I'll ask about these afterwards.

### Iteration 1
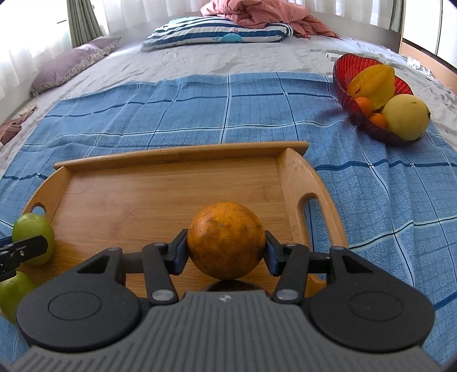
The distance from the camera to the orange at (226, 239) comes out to 0.109 meters.
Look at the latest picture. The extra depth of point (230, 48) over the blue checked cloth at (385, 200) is 0.500 meters.
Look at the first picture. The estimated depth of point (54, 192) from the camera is 0.231 meters.

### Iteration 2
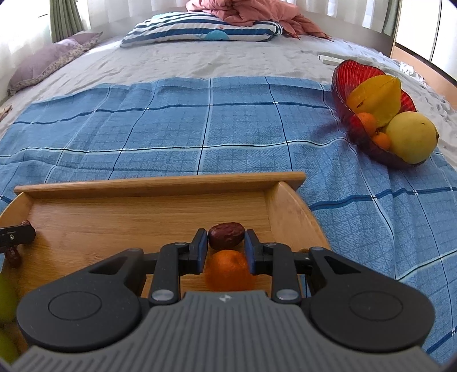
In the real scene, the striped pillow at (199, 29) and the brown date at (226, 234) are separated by 0.851 meters, point to point.
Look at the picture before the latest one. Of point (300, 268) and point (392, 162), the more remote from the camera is point (392, 162).
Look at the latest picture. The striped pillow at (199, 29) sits 0.690 meters from the camera.

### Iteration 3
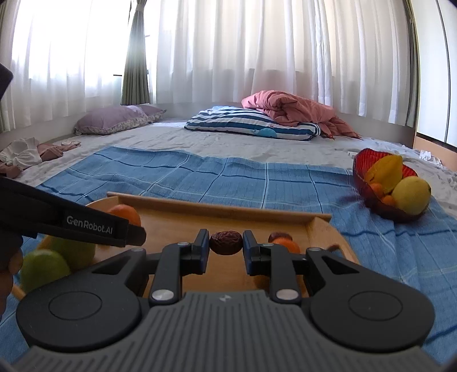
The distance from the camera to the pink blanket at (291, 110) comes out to 0.986 meters.
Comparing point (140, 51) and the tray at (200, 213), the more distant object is point (140, 51).
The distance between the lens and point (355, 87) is 1.275 meters.

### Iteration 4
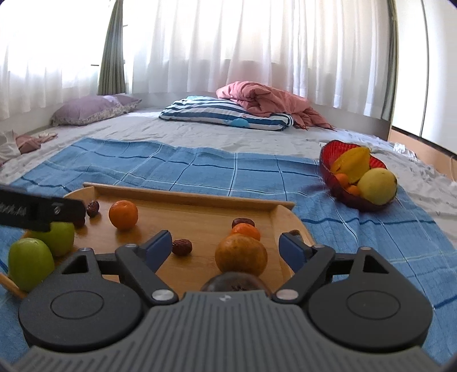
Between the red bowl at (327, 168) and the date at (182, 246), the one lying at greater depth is the red bowl.
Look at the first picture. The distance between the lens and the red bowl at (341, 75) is 0.316 meters.
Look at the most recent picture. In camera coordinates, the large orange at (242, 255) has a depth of 0.192 meters.
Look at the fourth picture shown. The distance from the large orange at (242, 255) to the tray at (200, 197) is 0.160 meters.
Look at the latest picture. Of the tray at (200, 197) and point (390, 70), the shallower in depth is the tray at (200, 197).
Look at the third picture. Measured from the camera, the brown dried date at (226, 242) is 0.129 meters away.
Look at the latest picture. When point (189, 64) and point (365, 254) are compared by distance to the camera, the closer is point (365, 254).
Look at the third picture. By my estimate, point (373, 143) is 1.065 meters from the camera.
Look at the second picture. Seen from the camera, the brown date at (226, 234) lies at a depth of 0.143 meters.
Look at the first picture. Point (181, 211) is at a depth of 0.214 meters.
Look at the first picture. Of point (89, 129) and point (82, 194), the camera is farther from point (89, 129).
